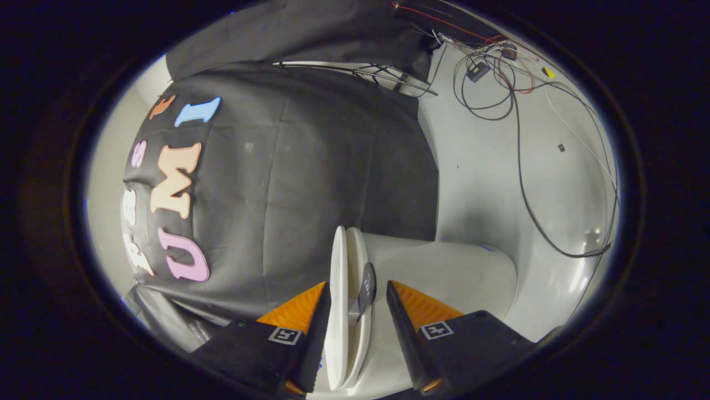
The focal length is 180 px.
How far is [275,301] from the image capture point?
0.550m

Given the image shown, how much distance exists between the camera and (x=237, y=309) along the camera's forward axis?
523mm

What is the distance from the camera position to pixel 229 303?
52.8cm

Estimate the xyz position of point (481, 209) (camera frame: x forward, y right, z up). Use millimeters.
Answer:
(375, 304, -15)

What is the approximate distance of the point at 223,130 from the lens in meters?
0.495

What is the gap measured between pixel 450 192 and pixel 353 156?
1.111ft

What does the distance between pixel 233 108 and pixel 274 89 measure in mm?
200

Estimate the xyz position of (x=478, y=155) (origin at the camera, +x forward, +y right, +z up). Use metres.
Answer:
(0.389, 0.320, 0.149)

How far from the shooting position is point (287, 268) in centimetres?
54.8

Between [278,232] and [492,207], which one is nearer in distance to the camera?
[492,207]

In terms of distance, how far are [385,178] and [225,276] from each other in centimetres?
79.7

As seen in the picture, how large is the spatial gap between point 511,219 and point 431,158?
1.358 feet

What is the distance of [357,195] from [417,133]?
1.279 feet

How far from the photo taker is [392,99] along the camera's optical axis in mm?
680

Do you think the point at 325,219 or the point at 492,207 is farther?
the point at 325,219

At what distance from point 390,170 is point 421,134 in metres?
0.258

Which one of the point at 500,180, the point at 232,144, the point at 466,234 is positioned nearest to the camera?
the point at 500,180

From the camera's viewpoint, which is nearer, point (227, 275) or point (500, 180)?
point (500, 180)

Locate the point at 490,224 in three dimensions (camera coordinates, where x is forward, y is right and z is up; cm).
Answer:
(33.6, 30.5, -5.6)

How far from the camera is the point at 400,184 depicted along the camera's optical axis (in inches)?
22.76

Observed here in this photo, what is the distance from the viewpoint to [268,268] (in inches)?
21.25

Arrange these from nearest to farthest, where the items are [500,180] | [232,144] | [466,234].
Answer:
[500,180]
[466,234]
[232,144]

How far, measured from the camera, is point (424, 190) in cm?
58.1
